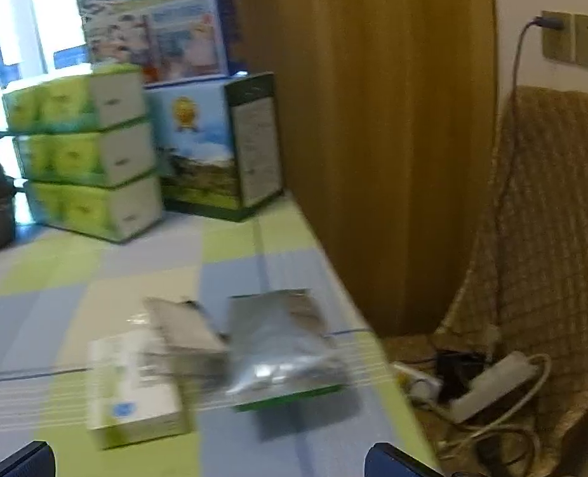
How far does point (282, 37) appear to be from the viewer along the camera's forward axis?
2.487 ft

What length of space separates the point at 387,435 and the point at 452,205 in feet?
2.390

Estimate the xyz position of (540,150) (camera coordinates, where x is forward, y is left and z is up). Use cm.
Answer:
(70.9, -41.2, 16.3)

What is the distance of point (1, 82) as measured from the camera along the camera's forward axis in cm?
154.0

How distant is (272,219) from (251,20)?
13.57 inches

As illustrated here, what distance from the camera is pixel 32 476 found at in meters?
0.089

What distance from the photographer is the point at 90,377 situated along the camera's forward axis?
1.314ft

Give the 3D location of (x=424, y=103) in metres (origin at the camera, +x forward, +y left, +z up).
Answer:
(0.866, -0.253, 0.264)

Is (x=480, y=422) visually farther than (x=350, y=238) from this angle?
No

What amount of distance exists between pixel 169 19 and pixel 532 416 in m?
0.844

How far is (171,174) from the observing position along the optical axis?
0.710 m

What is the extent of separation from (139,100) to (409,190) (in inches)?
21.43

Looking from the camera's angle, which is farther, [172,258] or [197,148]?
[197,148]

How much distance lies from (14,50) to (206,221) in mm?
1407

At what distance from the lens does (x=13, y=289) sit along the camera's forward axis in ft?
1.833

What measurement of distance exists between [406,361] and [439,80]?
539 millimetres

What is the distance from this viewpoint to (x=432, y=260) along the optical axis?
101.6cm

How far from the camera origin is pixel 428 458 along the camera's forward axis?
0.307 meters

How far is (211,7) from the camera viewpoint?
0.611 meters

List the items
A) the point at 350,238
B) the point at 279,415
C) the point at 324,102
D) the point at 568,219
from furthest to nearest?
the point at 350,238
the point at 324,102
the point at 568,219
the point at 279,415

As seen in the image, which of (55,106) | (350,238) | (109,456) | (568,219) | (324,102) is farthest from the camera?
(350,238)

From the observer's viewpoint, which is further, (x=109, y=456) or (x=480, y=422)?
(x=480, y=422)

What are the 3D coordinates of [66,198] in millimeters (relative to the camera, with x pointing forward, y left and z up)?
(672, 343, 72)
